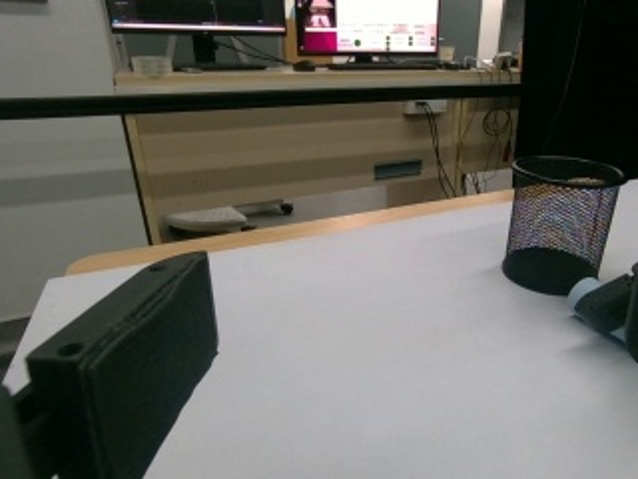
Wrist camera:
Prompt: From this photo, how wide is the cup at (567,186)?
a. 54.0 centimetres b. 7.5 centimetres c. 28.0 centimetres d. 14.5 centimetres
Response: b

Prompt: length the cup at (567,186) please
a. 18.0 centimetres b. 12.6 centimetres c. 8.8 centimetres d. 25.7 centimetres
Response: b

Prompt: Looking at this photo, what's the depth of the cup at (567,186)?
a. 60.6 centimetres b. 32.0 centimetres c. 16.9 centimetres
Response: b

